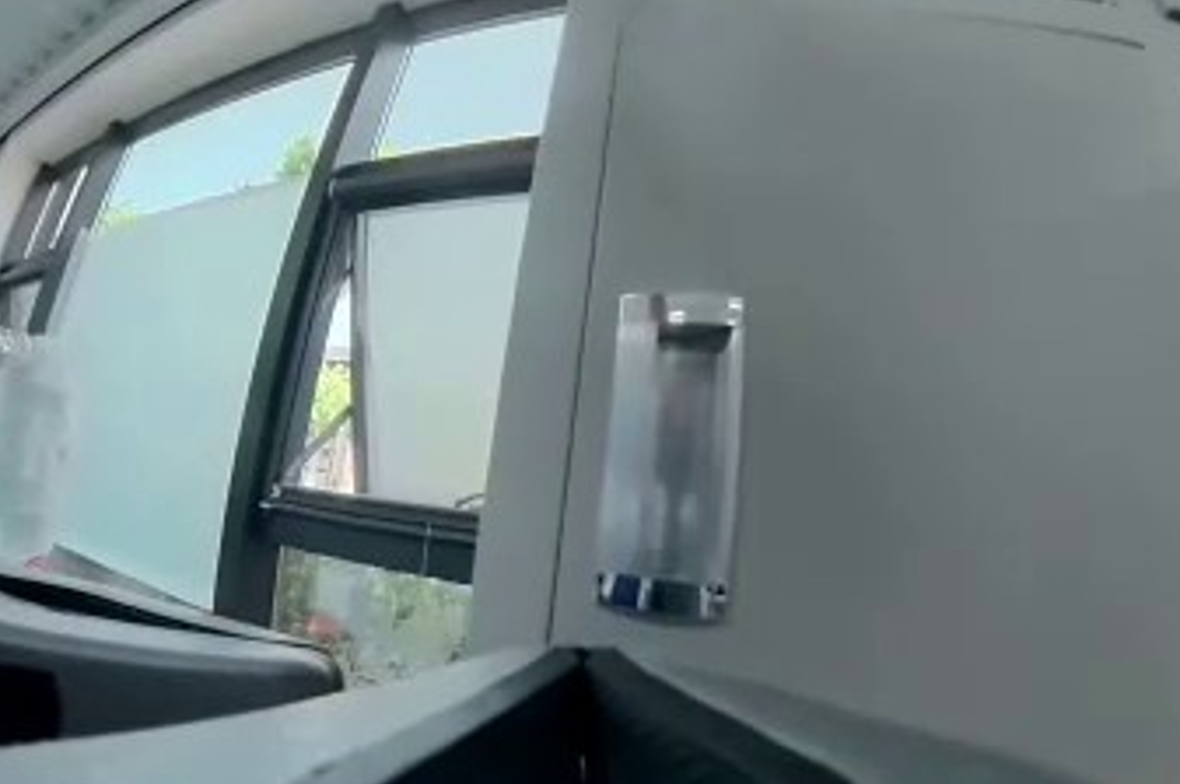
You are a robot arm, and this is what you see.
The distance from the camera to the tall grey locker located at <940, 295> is 16 cm.
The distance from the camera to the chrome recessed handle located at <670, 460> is 17 cm.
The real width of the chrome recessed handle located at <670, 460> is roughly 4 cm.
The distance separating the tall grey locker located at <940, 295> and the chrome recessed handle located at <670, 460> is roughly 11 cm.
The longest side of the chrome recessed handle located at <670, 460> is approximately 11 cm.
